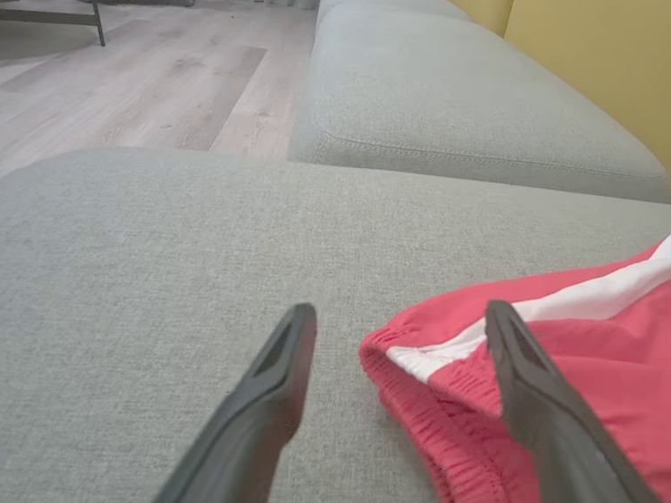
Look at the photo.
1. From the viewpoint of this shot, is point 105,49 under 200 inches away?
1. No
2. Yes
2
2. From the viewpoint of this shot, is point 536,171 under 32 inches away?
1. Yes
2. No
1
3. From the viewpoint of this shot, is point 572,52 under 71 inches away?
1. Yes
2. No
1
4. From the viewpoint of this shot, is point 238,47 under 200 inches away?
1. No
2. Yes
2
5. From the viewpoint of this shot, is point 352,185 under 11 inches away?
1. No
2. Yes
1
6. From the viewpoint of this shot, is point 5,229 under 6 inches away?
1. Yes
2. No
2
